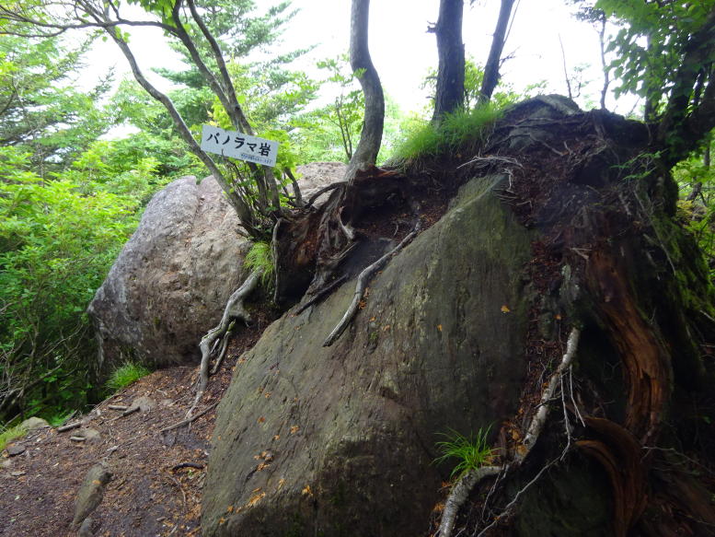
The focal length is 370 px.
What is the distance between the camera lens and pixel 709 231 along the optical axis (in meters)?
3.12

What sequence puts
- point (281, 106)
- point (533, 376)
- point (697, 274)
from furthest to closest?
point (281, 106) → point (697, 274) → point (533, 376)

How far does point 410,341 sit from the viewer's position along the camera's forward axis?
250cm

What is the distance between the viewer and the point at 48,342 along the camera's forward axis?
22.5ft

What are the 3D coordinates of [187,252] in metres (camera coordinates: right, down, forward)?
(-2.76, -0.25, 5.92)

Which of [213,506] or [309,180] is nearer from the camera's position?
[213,506]

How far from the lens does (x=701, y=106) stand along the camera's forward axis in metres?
2.42

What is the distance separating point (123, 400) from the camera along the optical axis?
16.3ft

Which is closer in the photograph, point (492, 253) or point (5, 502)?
point (492, 253)

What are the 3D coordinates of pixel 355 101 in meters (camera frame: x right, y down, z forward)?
(-0.02, -2.24, 4.91)

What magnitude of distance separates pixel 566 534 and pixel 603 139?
2.51m

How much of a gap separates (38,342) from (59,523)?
5.15 meters

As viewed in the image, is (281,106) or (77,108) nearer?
(77,108)

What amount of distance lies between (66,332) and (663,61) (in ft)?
30.8

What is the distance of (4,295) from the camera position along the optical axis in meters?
6.49

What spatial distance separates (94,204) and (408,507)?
800cm

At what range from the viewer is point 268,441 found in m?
2.70

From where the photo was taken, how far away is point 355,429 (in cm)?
227

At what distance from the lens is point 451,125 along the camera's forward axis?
357 cm

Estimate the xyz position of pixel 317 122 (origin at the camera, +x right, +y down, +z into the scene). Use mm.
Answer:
(-569, -2042, 5129)

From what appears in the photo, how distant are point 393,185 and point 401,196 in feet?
0.48

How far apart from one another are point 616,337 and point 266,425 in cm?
246

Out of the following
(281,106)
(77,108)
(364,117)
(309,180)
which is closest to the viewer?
(364,117)
